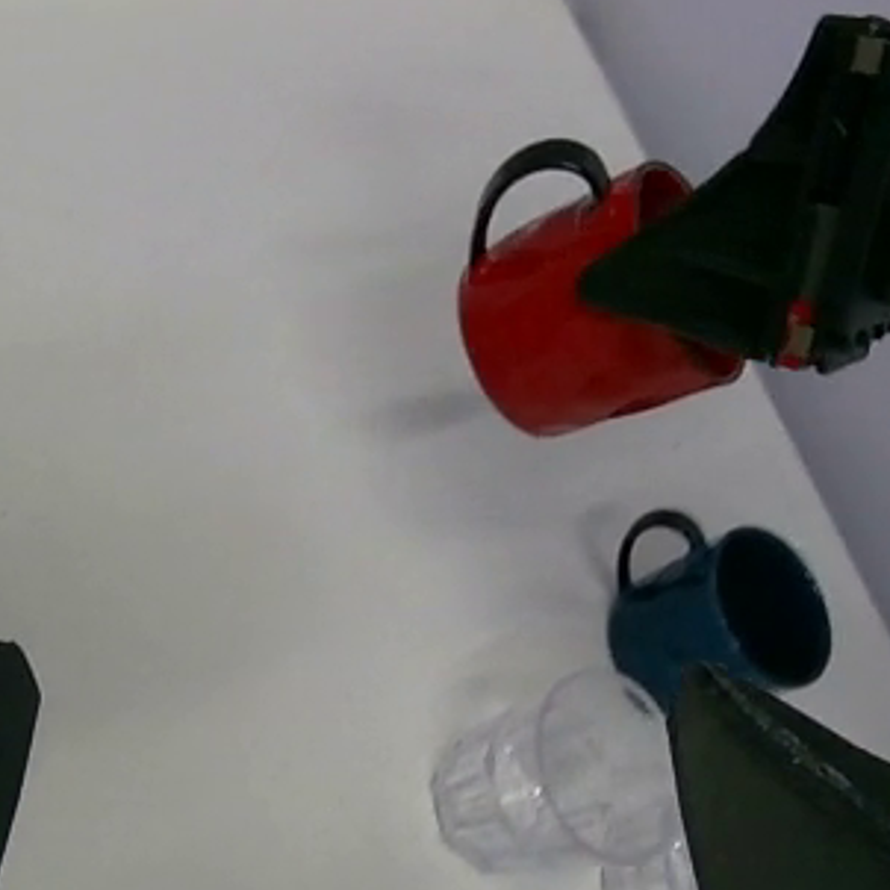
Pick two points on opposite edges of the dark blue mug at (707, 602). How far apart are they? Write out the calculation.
Actual size: about 11.1 cm
Edges: (611, 618), (818, 585)
Apparent size = sqrt((818 - 611)^2 + (618 - 585)^2) = 210 px
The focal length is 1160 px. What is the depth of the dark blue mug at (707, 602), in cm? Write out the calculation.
Depth = focal length * actual size / apparent size = 1160 * 11.1 / 210 = 61.3 cm
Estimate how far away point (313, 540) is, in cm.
55.4
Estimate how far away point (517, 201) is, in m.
0.736
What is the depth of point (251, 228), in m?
0.604
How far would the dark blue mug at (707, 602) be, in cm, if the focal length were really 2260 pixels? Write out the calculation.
Depth = focal length * actual size / apparent size = 2260 * 11.1 / 210 = 119.5 cm
